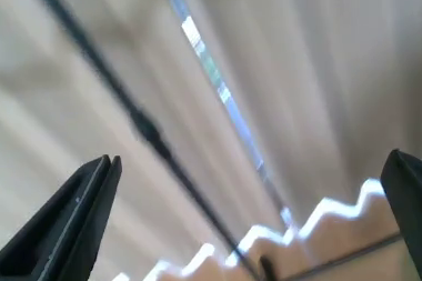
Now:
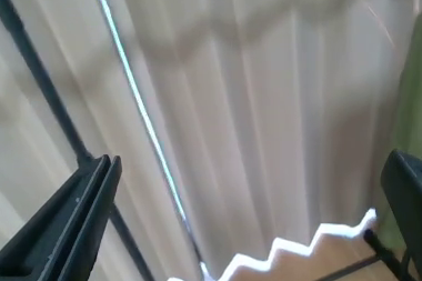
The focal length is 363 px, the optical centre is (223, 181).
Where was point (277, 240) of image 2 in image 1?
[367, 183]
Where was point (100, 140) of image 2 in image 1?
[158, 89]
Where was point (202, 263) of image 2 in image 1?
[285, 210]
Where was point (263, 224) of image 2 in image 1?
[350, 167]
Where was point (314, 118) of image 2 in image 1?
[412, 31]
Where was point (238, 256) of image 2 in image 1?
[324, 200]
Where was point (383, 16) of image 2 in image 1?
out of view
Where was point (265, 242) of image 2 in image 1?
[353, 187]
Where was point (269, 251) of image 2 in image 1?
[358, 196]
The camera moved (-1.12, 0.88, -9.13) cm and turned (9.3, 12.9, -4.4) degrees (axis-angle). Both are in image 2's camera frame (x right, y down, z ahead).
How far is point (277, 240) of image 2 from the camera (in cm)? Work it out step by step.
In image 1: (367, 183)
Lens distortion: small
Corrected for the turn = (367, 183) rotated by (-9.3, -12.9, 4.4) degrees = (277, 248)
Parallax in y = 248 − 240 = 8 px, too small to triangulate
Estimated depth ≈ 122.9 cm
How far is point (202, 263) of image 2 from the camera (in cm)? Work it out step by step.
In image 1: (285, 210)
Lens distortion: small
Corrected for the turn = (285, 210) rotated by (-9.3, -12.9, 4.4) degrees = (198, 272)
Parallax in y = 272 − 263 = 9 px, too small to triangulate
Estimated depth ≈ 120.4 cm
